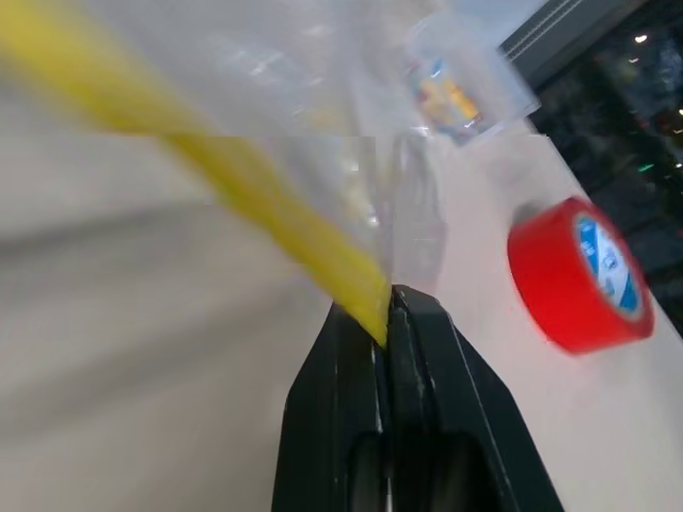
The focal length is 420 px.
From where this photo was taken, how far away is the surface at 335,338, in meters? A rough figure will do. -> About 0.07m.
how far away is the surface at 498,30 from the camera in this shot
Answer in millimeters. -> About 653mm.
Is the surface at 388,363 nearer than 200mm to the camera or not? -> Yes.
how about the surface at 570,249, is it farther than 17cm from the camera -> Yes.
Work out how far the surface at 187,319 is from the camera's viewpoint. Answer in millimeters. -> About 141mm.
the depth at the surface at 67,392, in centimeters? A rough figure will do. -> About 11cm.
